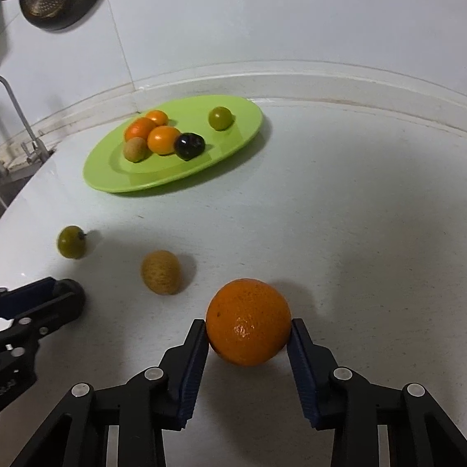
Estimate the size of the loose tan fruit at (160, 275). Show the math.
True span ≈ 2.8 cm
Edge pixels: (158, 250), (163, 295)
Span in pixels = √((163 − 158)² + (295 − 250)²) = 45 px
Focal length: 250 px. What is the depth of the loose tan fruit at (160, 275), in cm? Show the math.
Depth = focal length × true span / span in pixels = 250 × 2.8 / 45 = 15.6 cm
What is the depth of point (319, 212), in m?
0.185
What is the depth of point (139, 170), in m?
0.242
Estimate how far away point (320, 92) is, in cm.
30.5
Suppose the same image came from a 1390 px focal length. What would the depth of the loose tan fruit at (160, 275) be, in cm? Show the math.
Depth = focal length × true span / span in pixels = 1390 × 2.8 / 45 = 86.5 cm
